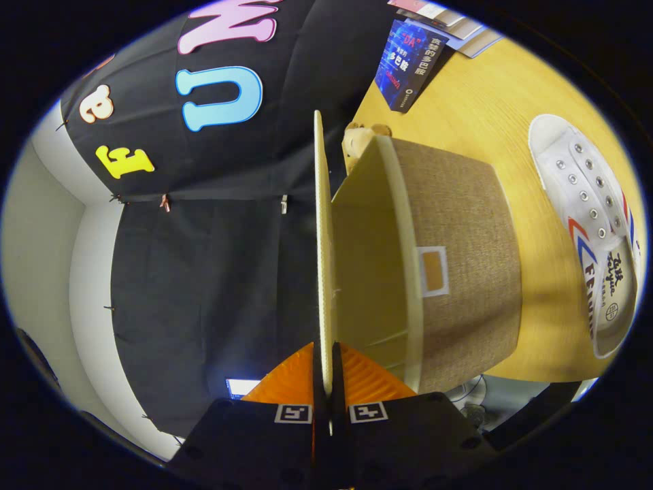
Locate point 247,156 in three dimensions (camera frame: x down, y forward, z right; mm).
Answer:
(-471, 916, -365)

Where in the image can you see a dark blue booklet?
[408,64]

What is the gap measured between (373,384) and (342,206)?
0.996 feet

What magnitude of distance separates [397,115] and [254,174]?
0.820 meters

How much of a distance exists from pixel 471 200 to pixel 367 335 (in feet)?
0.868

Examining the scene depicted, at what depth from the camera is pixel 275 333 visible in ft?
3.162

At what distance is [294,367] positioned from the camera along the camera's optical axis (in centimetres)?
9.8

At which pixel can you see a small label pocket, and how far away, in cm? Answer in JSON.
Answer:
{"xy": [433, 271], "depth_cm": 15.0}

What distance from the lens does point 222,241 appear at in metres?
1.050

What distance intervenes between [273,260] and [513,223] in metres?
0.995

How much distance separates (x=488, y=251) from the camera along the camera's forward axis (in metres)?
0.171

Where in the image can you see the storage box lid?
(325, 245)

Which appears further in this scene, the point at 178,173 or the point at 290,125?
the point at 178,173

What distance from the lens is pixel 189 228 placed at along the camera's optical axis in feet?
3.398

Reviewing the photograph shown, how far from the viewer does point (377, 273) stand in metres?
0.343

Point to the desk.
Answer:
(498, 108)

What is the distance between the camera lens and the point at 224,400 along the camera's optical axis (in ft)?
0.193

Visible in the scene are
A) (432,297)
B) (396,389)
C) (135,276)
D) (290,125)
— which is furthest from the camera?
(135,276)

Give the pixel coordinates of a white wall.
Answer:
(42, 231)

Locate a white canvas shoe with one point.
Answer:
(593, 231)

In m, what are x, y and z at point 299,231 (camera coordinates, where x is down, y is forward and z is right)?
(-0.076, 1.103, -0.133)

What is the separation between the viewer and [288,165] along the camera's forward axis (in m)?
1.010

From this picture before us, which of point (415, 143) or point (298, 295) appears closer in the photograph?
point (415, 143)
